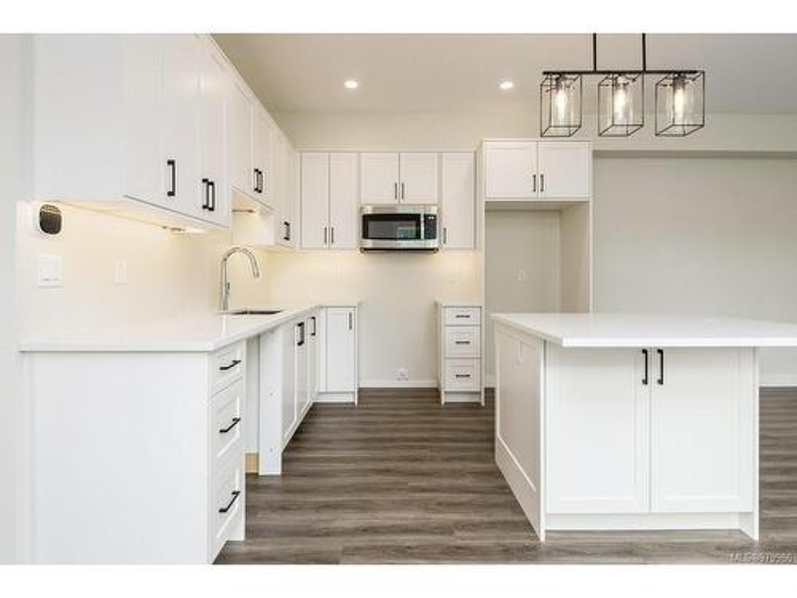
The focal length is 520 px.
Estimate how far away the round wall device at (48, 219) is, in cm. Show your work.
Edges: (50, 204), (50, 235)
Physical size: about 11.5 cm
Size in pixels = 235 - 204 = 31 px
Depth = focal length * physical size / size in pixels = 520 * 11.5 / 31 = 192.9 cm
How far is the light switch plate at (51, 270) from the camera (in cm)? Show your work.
Edges: (50, 255), (50, 287)
Physical size: about 11.9 cm
Size in pixels = 287 - 255 = 32 px
Depth = focal length * physical size / size in pixels = 520 * 11.9 / 32 = 193.4 cm
